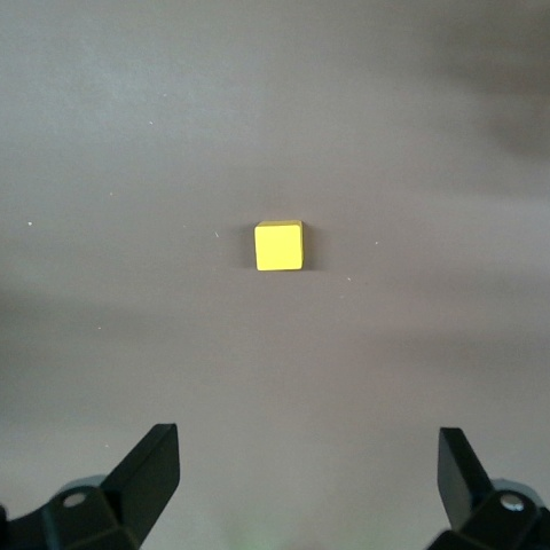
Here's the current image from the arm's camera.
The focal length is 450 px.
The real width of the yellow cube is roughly fifty-one millimetres.
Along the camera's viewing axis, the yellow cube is four hundred eighty-seven millimetres out.
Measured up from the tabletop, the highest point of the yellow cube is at fifty millimetres.
